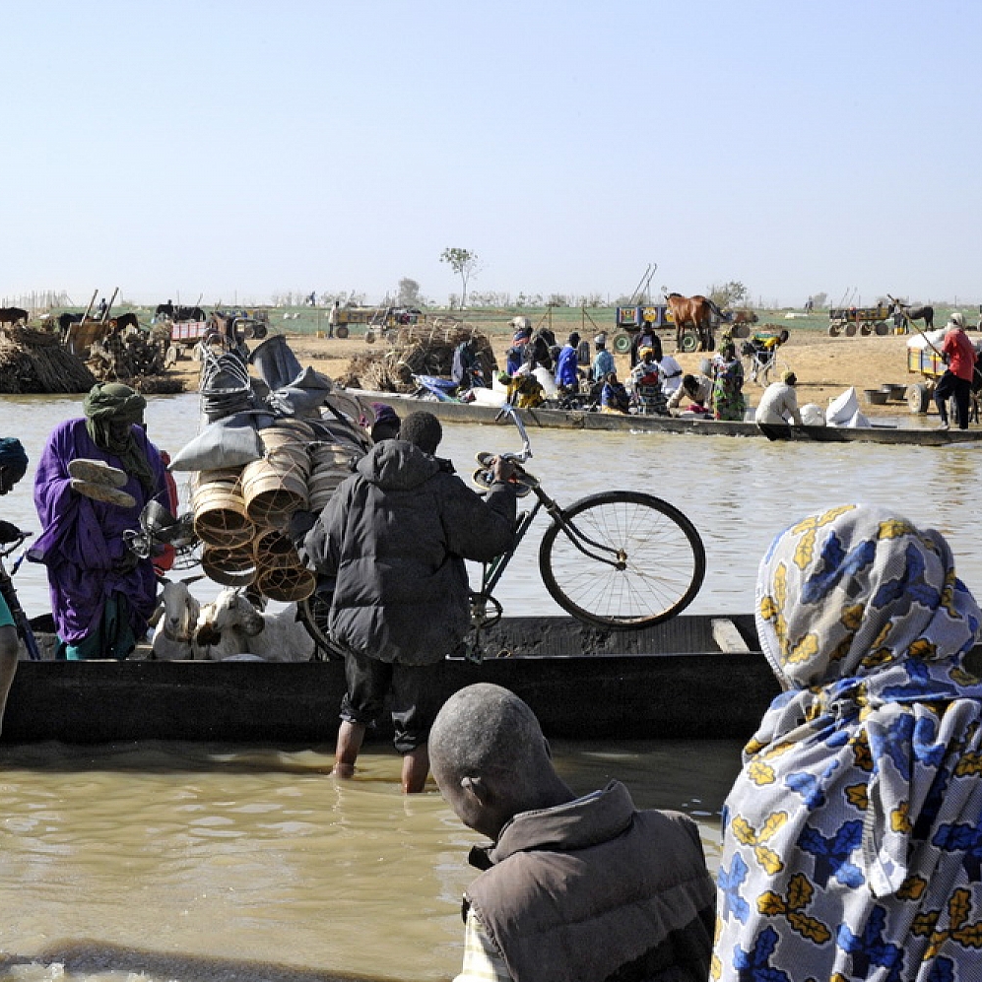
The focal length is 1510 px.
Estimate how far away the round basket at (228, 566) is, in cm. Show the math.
Opposite edges: (201, 566), (256, 566)
True size ≈ 26.0 cm
Size in pixels = 256 − 201 = 55 px
Depth = focal length × true size ÷ size in pixels = 1510 × 26.0 ÷ 55 = 713.8 cm
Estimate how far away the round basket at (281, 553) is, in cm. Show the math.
Opposite edges: (254, 551), (298, 551)
True size ≈ 20.6 cm
Size in pixels = 298 − 254 = 44 px
Depth = focal length × true size ÷ size in pixels = 1510 × 20.6 ÷ 44 = 707.0 cm
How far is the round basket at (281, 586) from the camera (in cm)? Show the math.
Opposite edges: (254, 586), (316, 581)
True size ≈ 29.5 cm
Size in pixels = √((316 − 254)² + (586 − 581)²) = 62 px
Depth = focal length × true size ÷ size in pixels = 1510 × 29.5 ÷ 62 = 718.5 cm
